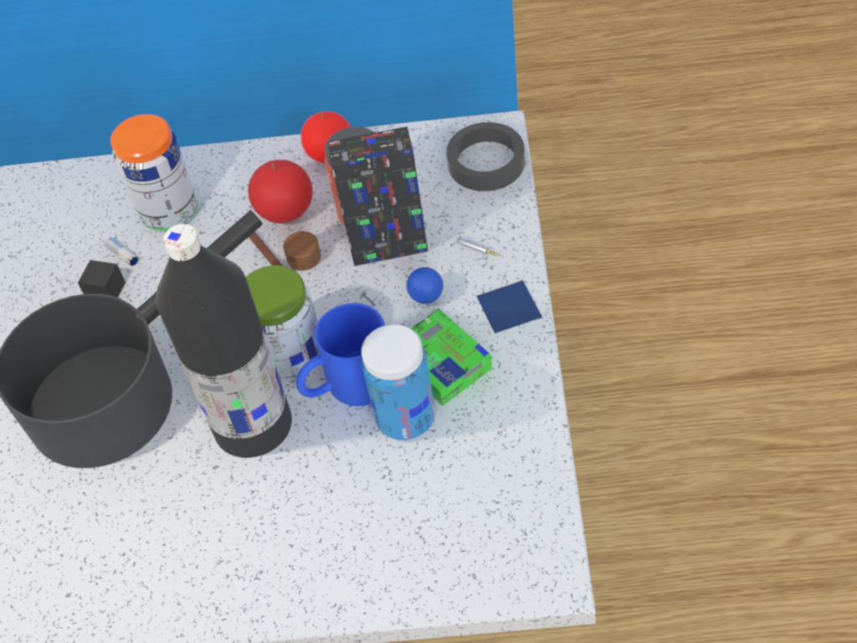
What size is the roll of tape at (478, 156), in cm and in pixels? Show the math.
Physical size: about 9.6 cm
Endpoints: (447, 158), (524, 154)
Size in pixels = sqrt((524 - 447)^2 + (158 - 154)^2) = 77 px
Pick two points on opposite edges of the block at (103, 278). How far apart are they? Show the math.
Physical size: about 5.2 cm
Endpoints: (81, 275), (125, 281)
Size in pixels = sqrt((125 - 81)^2 + (281 - 275)^2) = 44 px
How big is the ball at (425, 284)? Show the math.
Physical size: about 4.1 cm
Endpoints: (425, 267), (425, 303)
Size in pixels = 303 - 267 = 36 px
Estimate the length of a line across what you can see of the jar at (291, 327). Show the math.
Physical size: about 11.5 cm
Endpoints: (271, 266), (304, 363)
Size in pixels = sqrt((304 - 271)^2 + (363 - 266)^2) = 102 px
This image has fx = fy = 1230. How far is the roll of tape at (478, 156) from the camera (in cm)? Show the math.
Depth = focal length * physical size / size in pixels = 1230 * 9.6 / 77 = 153.4 cm
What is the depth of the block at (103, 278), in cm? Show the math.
Depth = focal length * physical size / size in pixels = 1230 * 5.2 / 44 = 145.4 cm
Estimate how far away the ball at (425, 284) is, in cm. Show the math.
Depth = focal length * physical size / size in pixels = 1230 * 4.1 / 36 = 140.1 cm
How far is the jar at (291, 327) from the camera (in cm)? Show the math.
Depth = focal length * physical size / size in pixels = 1230 * 11.5 / 102 = 138.7 cm
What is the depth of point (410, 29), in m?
1.86
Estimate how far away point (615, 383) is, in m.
2.29
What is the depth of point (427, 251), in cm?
147.5
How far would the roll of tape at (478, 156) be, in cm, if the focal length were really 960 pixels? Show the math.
Depth = focal length * physical size / size in pixels = 960 * 9.6 / 77 = 119.7 cm
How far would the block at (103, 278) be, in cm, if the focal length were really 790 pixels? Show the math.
Depth = focal length * physical size / size in pixels = 790 * 5.2 / 44 = 93.4 cm
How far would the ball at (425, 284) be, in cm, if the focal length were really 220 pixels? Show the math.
Depth = focal length * physical size / size in pixels = 220 * 4.1 / 36 = 25.1 cm
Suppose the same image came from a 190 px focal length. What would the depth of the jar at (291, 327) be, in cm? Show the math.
Depth = focal length * physical size / size in pixels = 190 * 11.5 / 102 = 21.4 cm
